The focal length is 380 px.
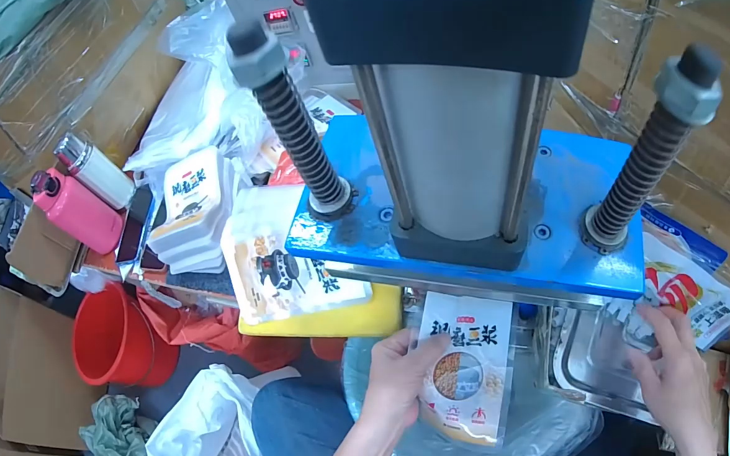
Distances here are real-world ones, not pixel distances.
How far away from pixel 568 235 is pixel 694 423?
0.217 m

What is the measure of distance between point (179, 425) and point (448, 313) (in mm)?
684

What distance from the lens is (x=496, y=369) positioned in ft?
1.105

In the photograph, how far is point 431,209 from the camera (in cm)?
18.7

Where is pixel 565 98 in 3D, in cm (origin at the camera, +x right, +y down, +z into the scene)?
(18.0, -12.8, 31.0)

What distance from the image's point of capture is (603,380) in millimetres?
348

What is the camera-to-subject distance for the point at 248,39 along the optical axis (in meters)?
0.140

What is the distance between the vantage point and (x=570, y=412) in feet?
1.386

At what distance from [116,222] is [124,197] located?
0.180 ft

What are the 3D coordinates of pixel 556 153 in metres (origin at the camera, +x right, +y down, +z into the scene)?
(0.130, -0.055, 0.240)

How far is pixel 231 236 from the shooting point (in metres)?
0.438

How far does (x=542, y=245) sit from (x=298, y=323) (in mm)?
316

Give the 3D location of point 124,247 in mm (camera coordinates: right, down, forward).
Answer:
(-469, 19, 633)

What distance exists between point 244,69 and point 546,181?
0.192 metres

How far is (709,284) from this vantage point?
0.250m

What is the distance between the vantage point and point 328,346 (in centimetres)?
71.2

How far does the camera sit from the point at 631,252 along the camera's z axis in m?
0.194
